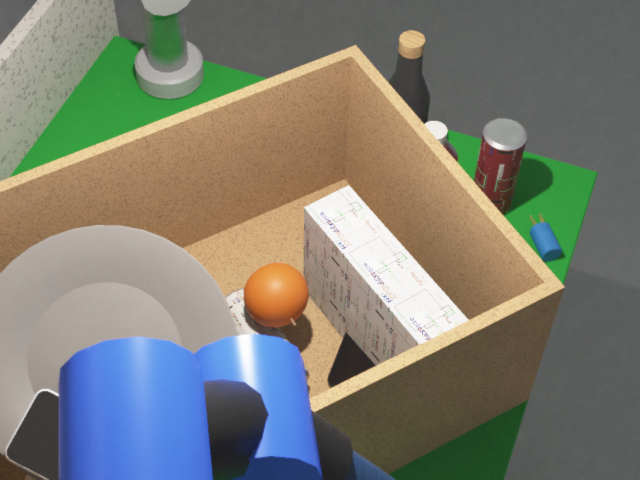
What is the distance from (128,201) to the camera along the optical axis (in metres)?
1.281

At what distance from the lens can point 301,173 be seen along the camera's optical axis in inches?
55.69

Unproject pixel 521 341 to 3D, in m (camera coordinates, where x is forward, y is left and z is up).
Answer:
(1.144, -0.206, -0.104)

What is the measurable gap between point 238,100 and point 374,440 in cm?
40.7

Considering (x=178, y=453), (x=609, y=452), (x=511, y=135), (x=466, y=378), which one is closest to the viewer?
(x=178, y=453)

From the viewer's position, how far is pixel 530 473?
197.4 cm

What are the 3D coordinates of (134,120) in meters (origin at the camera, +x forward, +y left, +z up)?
(1.536, 0.255, 0.164)

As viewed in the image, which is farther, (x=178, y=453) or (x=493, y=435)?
(x=493, y=435)

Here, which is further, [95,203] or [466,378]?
[95,203]

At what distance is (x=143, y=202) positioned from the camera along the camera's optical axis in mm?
1296

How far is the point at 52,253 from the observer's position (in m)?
1.131

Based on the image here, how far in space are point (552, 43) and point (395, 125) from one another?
59.47 inches

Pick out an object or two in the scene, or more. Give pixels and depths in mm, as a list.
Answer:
- box (370, 280): 1178 mm

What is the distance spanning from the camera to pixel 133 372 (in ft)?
2.096

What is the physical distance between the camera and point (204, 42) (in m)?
2.647

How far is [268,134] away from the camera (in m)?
1.325

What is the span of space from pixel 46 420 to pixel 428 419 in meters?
0.387

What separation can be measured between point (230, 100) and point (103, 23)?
42.8 cm
